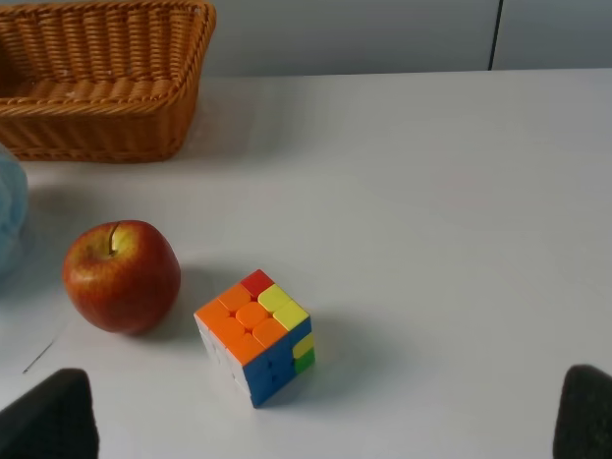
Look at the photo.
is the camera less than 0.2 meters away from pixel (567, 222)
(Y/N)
N.
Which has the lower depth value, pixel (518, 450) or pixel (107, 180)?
Pixel (518, 450).
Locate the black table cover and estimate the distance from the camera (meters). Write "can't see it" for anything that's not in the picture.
can't see it
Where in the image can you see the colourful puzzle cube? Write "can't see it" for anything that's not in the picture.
(255, 335)
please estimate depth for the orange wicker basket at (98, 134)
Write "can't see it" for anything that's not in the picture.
0.532 meters.
